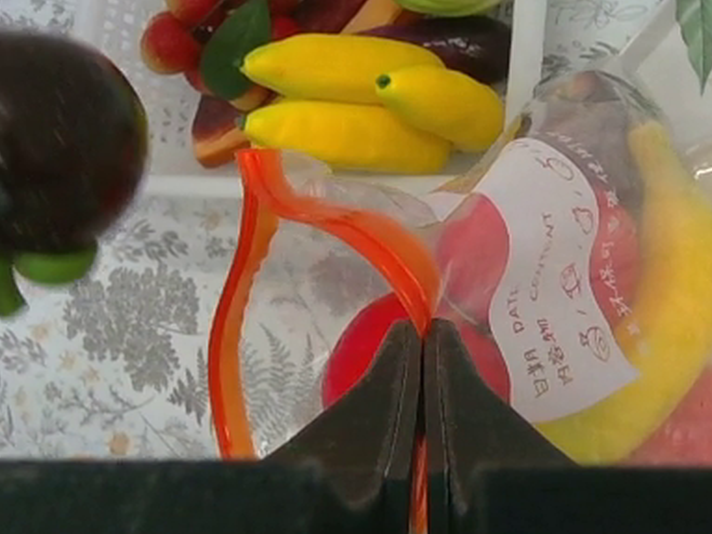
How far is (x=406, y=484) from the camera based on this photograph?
7.3 centimetres

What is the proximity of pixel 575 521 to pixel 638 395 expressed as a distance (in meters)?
0.184

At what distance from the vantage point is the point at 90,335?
26.20 inches

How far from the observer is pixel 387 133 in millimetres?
385

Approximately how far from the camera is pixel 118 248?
658mm

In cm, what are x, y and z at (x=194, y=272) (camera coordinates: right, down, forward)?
(-13.0, 0.4, 61.3)

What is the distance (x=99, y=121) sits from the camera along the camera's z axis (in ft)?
0.587

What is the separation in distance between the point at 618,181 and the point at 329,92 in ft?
0.616

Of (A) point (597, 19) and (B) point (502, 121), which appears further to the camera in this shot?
(A) point (597, 19)

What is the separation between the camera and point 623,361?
19.7 cm

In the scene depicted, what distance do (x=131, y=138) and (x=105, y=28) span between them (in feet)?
1.345

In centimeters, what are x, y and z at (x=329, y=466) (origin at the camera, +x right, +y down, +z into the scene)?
(-0.3, 2.1, 7.9)

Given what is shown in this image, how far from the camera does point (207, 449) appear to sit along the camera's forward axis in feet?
1.938

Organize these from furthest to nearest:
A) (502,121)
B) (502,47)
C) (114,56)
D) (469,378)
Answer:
1. (114,56)
2. (502,47)
3. (502,121)
4. (469,378)

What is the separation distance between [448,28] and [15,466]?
0.457 metres

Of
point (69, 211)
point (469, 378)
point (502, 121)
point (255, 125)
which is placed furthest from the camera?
point (502, 121)

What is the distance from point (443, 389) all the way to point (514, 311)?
0.083 m

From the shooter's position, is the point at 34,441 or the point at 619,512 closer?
the point at 619,512

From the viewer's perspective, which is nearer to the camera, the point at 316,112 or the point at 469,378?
the point at 469,378

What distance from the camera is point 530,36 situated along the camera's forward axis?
37.7 centimetres

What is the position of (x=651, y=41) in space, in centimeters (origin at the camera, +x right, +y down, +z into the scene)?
(18.6, -14.2, 43.9)

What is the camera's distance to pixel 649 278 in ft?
0.694

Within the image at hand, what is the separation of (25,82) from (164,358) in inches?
18.64
